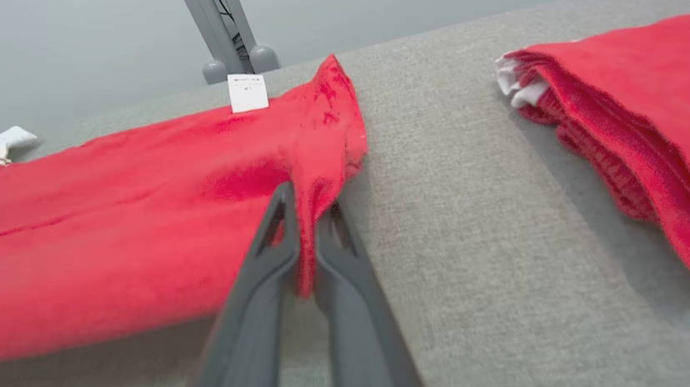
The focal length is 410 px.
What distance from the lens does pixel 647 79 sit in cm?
15.9

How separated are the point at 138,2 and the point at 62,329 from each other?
1.715 feet

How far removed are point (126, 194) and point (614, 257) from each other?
0.219m

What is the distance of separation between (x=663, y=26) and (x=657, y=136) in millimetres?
106

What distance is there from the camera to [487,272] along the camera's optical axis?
16.4cm

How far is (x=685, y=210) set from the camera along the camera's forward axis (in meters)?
0.129

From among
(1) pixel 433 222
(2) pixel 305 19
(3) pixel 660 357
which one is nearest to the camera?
(3) pixel 660 357

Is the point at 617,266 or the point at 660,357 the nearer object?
the point at 660,357

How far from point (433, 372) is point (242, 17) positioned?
551 mm

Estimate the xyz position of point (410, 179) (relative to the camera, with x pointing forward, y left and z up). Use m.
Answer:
(0.202, -0.032, 0.008)

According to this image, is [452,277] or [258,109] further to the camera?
[258,109]

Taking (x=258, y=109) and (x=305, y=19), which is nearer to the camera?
(x=258, y=109)

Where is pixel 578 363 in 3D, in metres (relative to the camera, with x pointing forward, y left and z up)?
(0.139, -0.075, -0.055)

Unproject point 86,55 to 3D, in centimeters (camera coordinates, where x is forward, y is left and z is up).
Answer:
(56.3, 38.3, 20.6)

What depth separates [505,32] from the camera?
0.290 m

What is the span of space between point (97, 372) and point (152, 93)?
55.5cm

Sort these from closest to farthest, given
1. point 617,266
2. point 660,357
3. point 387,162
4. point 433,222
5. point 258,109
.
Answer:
point 660,357, point 617,266, point 433,222, point 387,162, point 258,109

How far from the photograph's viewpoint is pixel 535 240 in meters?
0.170

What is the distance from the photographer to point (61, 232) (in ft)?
0.586

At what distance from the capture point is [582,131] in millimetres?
170

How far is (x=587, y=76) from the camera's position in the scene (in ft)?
0.520

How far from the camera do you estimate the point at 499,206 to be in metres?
0.183

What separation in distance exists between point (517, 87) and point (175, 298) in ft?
0.606
